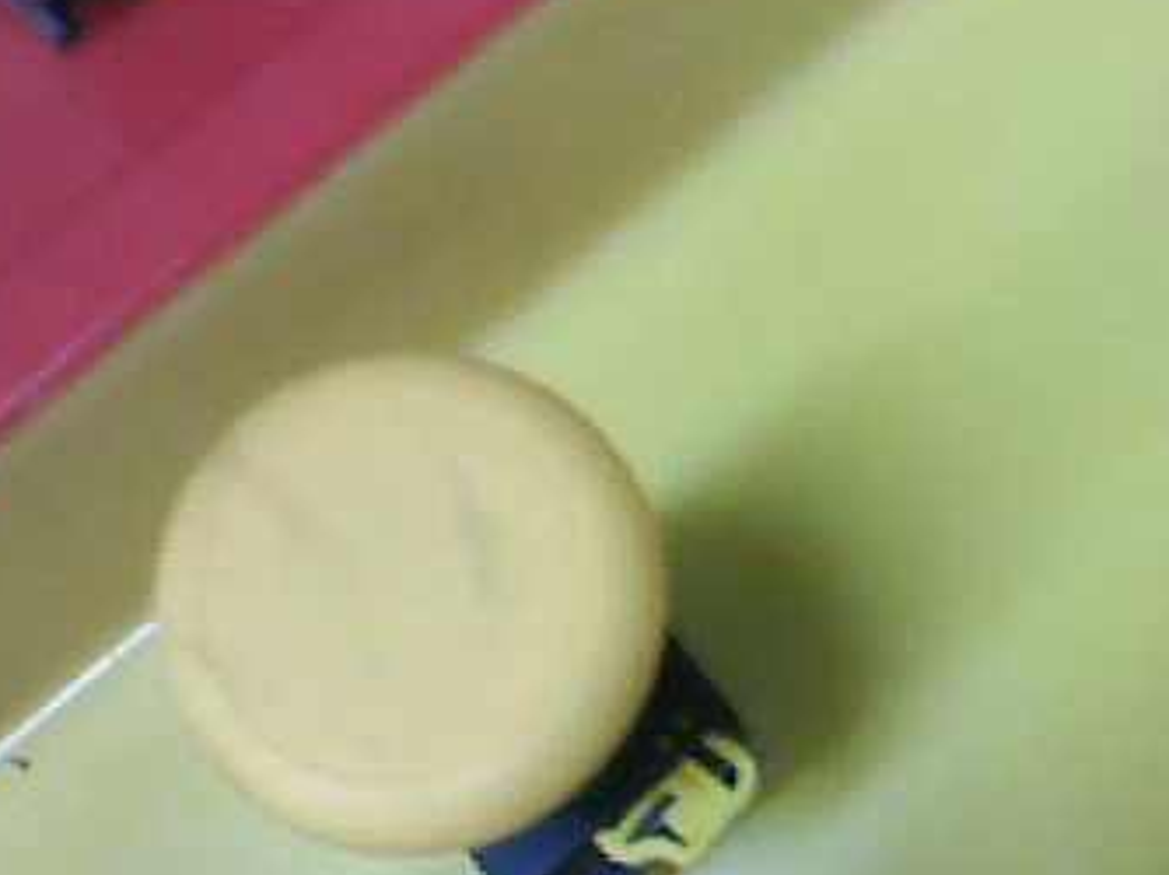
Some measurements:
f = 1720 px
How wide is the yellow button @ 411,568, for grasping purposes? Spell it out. Four centimetres
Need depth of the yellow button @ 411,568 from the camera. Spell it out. Thirteen centimetres
